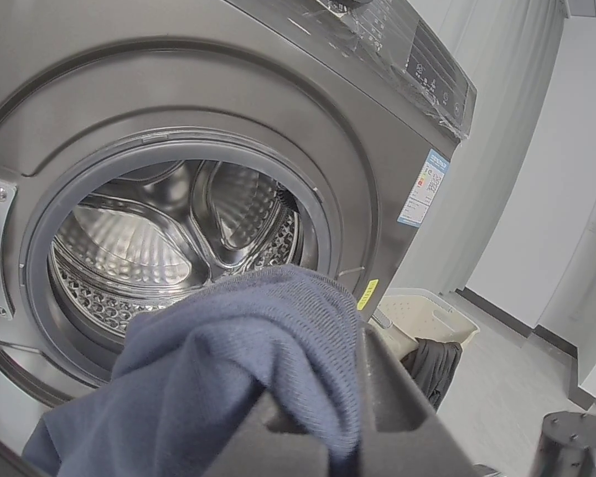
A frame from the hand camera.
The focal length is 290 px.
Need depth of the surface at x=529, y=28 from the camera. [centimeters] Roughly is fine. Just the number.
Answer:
114
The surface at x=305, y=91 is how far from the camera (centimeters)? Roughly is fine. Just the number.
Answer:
23
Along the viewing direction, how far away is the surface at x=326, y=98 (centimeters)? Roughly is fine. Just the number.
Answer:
24
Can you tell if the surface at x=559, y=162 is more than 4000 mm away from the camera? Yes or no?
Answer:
No.
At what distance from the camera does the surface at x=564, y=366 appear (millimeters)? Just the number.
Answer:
1481
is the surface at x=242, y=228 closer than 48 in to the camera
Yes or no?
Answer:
Yes.
